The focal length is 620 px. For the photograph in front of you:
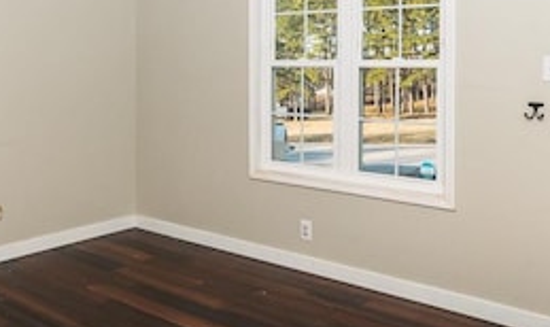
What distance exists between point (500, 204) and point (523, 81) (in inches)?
26.4

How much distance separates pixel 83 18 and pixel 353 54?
2117 millimetres

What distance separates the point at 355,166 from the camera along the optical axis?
412 centimetres

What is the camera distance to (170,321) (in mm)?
3396

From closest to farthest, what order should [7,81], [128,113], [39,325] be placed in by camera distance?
[39,325]
[7,81]
[128,113]

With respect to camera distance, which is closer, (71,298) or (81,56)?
(71,298)

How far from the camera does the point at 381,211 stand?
388 cm

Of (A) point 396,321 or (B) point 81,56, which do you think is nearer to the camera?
(A) point 396,321

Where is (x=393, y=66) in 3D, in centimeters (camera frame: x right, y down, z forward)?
(73, -61, 383)

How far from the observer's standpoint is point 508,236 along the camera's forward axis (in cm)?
344

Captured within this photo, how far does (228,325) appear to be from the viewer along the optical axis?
337cm

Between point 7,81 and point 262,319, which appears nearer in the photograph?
point 262,319

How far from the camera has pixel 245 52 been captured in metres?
4.43

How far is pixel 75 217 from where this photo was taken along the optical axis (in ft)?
15.6

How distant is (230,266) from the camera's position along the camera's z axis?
4.32 metres

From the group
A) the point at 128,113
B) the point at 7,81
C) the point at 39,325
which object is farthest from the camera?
the point at 128,113

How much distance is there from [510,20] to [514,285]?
1403 millimetres

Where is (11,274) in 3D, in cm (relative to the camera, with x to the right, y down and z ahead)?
(-170, 71, 402)

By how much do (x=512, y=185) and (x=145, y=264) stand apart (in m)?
2.40

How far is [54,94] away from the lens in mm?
4495

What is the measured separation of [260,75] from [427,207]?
4.97 ft

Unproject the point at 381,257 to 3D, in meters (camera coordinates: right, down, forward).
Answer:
(0.64, 0.56, 3.91)

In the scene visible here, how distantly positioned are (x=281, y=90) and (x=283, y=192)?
73cm
